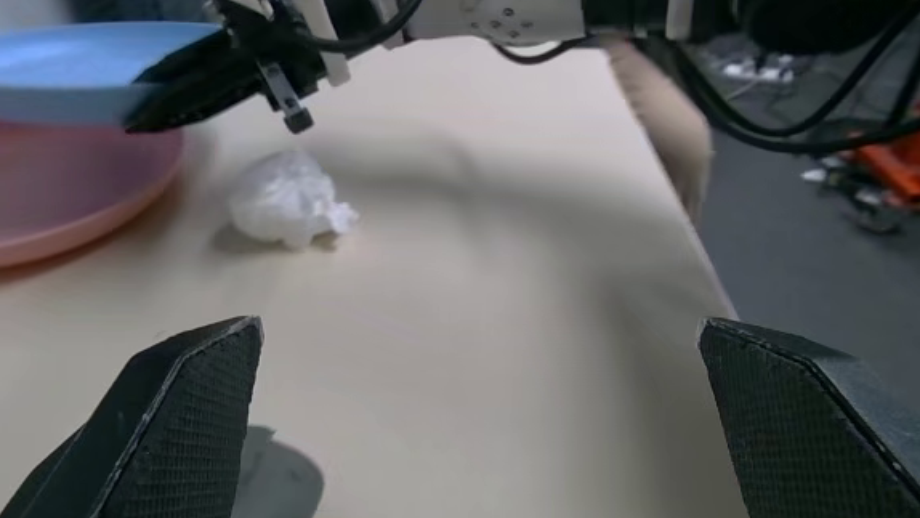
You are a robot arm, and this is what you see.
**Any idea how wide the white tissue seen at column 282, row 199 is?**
5.4 cm

